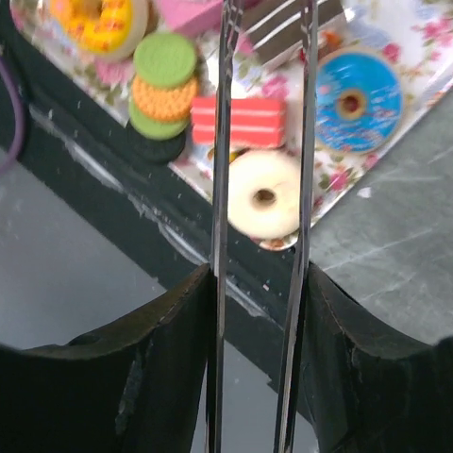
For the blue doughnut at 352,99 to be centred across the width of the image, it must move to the left.
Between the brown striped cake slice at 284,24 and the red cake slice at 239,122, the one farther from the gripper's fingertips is the brown striped cake slice.
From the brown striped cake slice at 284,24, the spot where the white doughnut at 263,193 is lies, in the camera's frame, 0.6 inches left, 4.2 inches down and 1.7 inches forward.
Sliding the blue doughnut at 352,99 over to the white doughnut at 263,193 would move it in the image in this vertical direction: down.
